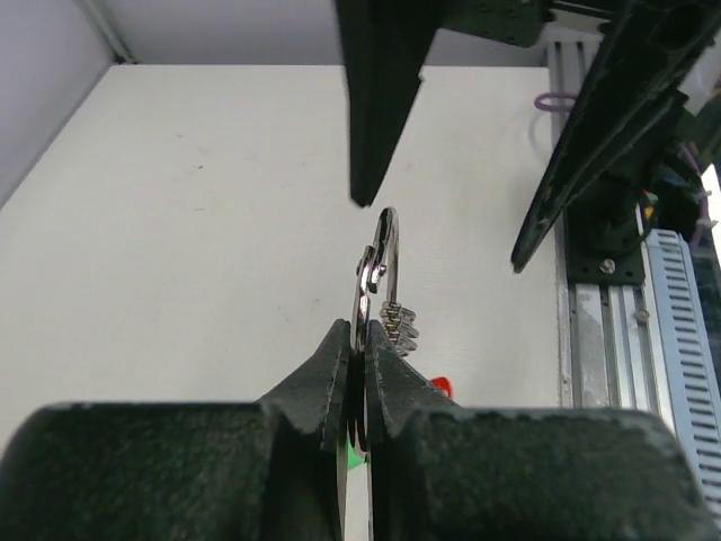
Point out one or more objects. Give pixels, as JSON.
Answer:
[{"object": "keyring", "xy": [385, 257]}]

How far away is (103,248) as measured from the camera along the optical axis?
1.732ft

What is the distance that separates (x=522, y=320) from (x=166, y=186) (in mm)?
462

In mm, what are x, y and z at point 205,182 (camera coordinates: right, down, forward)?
(-200, -119, 567)

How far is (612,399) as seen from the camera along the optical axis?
37.5 centimetres

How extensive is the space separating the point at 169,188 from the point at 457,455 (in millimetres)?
606

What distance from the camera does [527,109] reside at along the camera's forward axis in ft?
1.87

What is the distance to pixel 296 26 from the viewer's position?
680 millimetres

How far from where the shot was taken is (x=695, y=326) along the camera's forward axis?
0.40 m

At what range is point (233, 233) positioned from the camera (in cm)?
51.6

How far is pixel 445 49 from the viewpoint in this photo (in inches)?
26.30

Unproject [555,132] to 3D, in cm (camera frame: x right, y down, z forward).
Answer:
(24.1, -17.6, 54.3)

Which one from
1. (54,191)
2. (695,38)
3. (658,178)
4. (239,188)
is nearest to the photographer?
(695,38)

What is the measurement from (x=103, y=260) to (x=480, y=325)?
0.43 m

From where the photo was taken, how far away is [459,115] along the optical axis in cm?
57.8

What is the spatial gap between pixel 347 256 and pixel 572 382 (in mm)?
250

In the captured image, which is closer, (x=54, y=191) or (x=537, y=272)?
(x=537, y=272)

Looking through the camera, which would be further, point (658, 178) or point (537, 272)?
point (537, 272)
